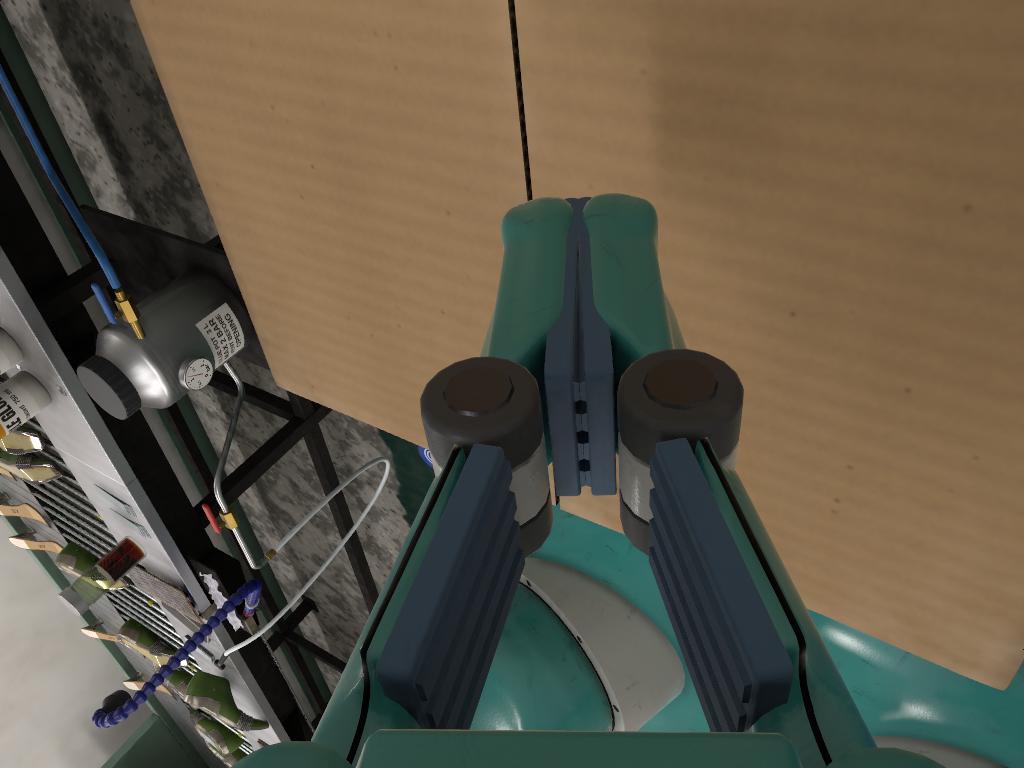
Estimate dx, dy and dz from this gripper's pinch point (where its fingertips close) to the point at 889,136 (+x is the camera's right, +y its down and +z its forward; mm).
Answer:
(57, -32, 17)

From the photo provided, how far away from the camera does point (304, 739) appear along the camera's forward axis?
105.74 inches

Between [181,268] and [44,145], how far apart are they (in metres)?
1.099

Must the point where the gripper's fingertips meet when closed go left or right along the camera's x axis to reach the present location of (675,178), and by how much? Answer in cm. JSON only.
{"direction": "right", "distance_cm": 2.4}

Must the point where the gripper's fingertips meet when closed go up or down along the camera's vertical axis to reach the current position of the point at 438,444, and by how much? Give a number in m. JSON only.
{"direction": "down", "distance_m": 0.020}

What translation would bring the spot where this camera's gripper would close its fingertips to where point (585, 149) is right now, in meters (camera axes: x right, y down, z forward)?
(0.005, -0.041, 0.056)

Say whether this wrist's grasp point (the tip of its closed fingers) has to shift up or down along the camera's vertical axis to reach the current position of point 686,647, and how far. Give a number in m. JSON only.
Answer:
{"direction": "down", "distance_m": 0.043}

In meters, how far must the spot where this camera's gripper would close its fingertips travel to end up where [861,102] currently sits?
0.066

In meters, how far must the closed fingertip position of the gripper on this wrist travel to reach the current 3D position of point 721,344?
0.080

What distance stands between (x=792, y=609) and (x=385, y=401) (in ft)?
0.800

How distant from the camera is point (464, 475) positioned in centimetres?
9.4

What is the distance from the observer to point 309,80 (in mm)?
227

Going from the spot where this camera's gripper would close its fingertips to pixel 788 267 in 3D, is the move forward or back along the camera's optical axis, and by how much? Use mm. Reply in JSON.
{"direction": "forward", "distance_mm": 46}

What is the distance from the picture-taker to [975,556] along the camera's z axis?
20.2 centimetres

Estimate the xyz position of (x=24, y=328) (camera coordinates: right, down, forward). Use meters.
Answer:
(-0.829, -0.094, 1.431)

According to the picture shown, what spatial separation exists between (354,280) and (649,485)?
0.620ft

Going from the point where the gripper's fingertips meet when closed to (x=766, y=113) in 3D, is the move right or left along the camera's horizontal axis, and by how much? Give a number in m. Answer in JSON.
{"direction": "right", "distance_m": 0.038}

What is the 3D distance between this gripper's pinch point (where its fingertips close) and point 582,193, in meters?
0.072

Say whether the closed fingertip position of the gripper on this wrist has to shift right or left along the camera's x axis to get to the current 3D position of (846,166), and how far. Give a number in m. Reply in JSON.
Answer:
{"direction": "right", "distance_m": 0.052}

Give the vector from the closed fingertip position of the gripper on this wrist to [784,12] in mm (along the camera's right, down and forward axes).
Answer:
(37, -53, 14)
